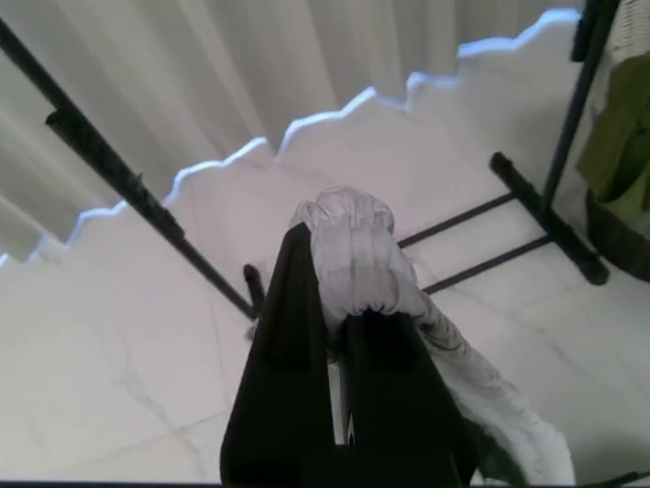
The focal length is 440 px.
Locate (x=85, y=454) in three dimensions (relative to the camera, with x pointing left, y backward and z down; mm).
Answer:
(600, -1040, 531)

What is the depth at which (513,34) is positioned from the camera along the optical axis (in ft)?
4.59

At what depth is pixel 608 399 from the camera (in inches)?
34.83

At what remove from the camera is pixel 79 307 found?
1.29 m

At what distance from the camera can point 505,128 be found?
4.166 feet

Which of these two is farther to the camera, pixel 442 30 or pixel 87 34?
pixel 442 30

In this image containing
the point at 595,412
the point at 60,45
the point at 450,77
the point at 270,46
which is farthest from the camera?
the point at 450,77

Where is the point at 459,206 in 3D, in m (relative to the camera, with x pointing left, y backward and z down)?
(-0.346, -1.171, -0.096)

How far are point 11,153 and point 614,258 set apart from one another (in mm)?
1571

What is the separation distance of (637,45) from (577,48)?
215mm

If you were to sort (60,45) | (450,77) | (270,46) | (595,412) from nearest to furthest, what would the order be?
1. (595,412)
2. (60,45)
3. (270,46)
4. (450,77)

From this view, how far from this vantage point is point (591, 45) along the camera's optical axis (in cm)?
70.7

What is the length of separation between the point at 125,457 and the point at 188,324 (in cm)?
35.5

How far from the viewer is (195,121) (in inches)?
51.42

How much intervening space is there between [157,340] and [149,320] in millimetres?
74

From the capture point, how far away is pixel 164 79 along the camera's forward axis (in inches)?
46.39

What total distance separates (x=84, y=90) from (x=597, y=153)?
3.781ft

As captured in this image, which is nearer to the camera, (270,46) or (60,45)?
(60,45)

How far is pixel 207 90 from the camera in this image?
124.7 centimetres

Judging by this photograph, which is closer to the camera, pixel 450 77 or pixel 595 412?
pixel 595 412

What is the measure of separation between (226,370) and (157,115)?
771 mm

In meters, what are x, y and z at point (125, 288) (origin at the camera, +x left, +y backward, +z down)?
(0.611, -1.288, 0.135)

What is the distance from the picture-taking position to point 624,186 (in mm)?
702
